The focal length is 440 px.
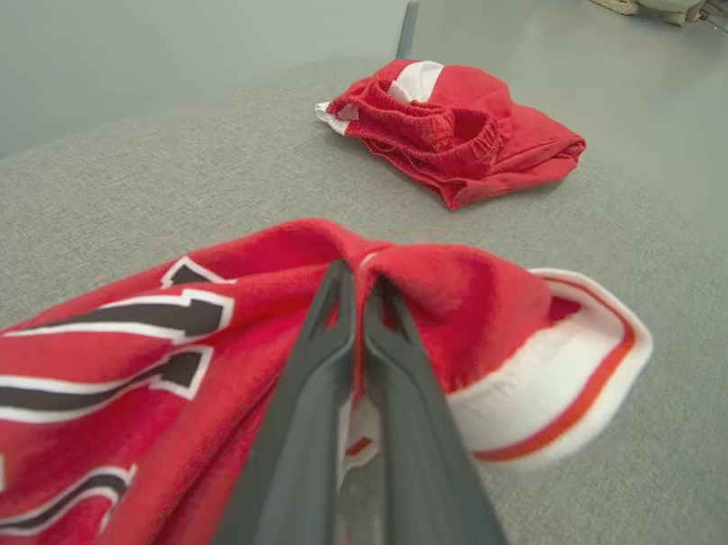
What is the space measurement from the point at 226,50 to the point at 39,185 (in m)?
0.543

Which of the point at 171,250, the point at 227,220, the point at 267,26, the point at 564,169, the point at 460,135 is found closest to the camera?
the point at 171,250

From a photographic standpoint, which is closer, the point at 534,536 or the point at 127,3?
the point at 534,536

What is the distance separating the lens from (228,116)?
0.330 metres

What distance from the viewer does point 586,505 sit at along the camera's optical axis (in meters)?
0.184

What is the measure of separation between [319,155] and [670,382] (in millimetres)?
247

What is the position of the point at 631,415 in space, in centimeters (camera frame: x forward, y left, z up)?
(21.7, -12.9, -6.9)

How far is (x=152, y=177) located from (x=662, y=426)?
309 millimetres

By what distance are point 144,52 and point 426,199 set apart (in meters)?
0.523

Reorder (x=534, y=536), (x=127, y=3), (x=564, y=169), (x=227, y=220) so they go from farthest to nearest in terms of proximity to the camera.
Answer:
(x=127, y=3) → (x=564, y=169) → (x=227, y=220) → (x=534, y=536)

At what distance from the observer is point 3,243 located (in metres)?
0.209

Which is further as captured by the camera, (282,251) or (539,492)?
(539,492)

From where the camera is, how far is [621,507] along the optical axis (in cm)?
18.8

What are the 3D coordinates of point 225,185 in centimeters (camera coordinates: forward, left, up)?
(26.3, 8.5, 5.3)

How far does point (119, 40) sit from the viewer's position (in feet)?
1.794

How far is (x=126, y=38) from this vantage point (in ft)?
1.803

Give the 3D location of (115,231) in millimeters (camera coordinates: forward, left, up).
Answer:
(223, 131, 22)

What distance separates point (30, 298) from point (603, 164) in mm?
421

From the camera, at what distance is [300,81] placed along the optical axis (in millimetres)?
390

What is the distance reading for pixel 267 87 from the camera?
37.9 centimetres

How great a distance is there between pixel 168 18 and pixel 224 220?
511 mm

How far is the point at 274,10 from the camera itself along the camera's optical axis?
28.10 inches

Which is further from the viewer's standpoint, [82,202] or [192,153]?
[192,153]
